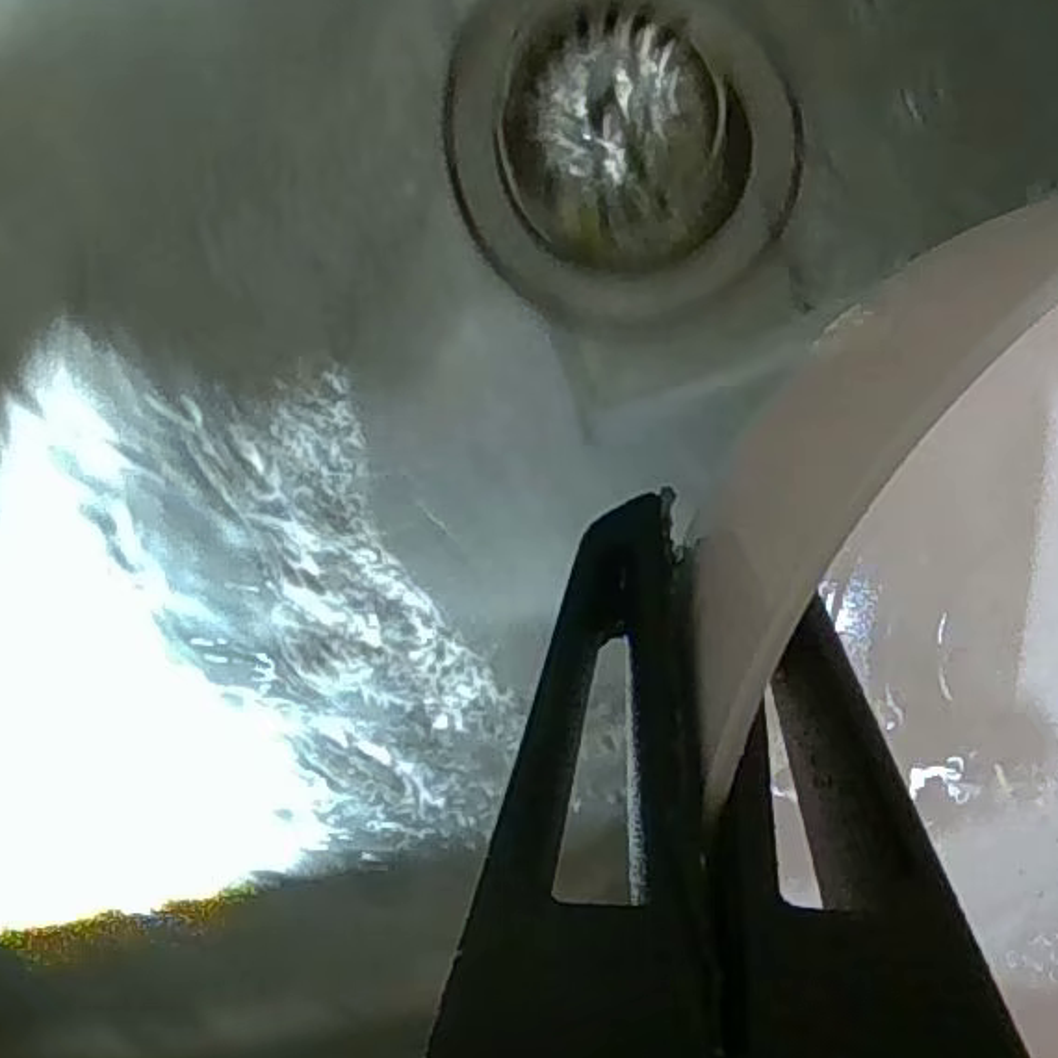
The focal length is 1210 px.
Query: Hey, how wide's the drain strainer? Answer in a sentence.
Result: The physical width of the drain strainer comes out to 11.2 centimetres.
